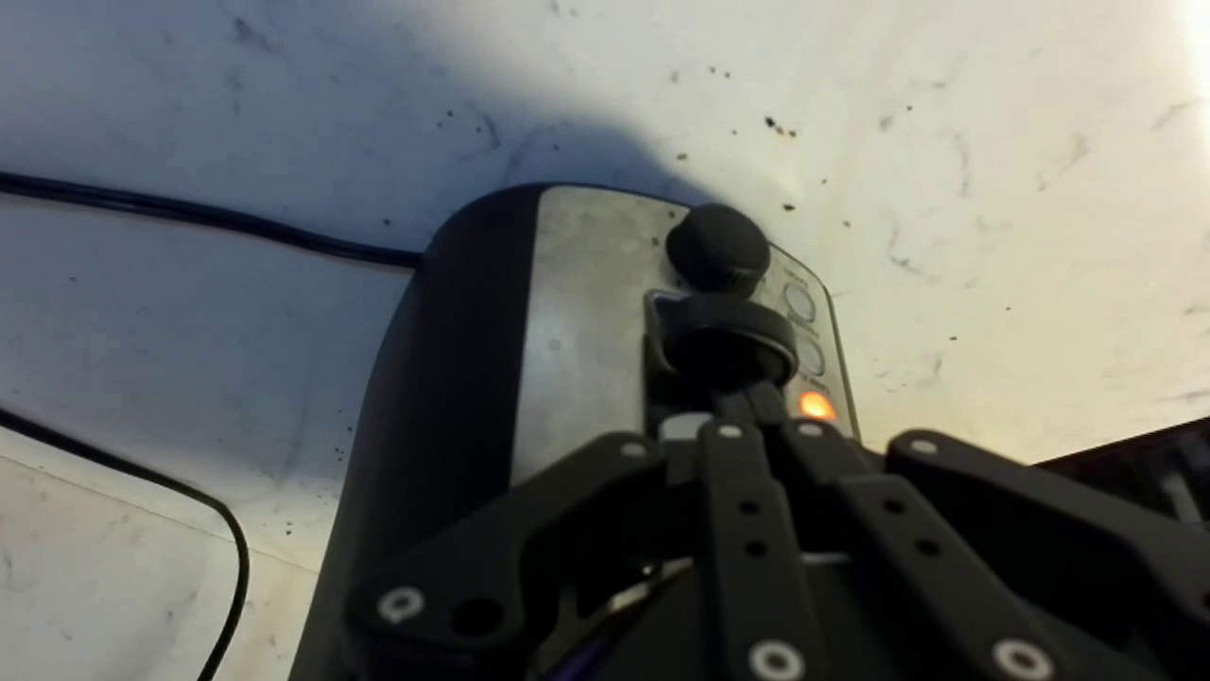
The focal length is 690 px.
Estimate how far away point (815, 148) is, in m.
0.214
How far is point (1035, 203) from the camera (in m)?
0.228
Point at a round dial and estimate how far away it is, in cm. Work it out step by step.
Location: (718, 248)
Opposite edges: (683, 217), (755, 286)
Size in pixels = √((755 - 683)² + (286 - 217)²) = 100 px
Actual size ≈ 2.7 cm
Distance = focal length · actual size / size in pixels = 690 · 2.7 / 100 = 18.6 cm
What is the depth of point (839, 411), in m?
0.195
